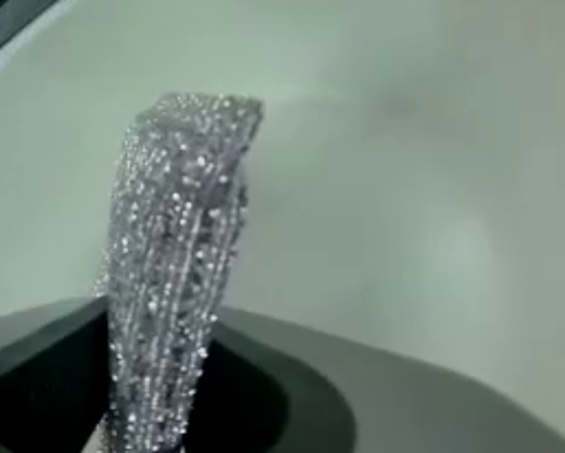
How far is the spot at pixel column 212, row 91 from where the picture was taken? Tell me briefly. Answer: Roughly 172 mm.
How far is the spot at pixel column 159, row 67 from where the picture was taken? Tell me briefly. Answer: Roughly 158 mm.
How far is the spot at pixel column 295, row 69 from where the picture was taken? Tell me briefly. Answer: Roughly 174 mm.
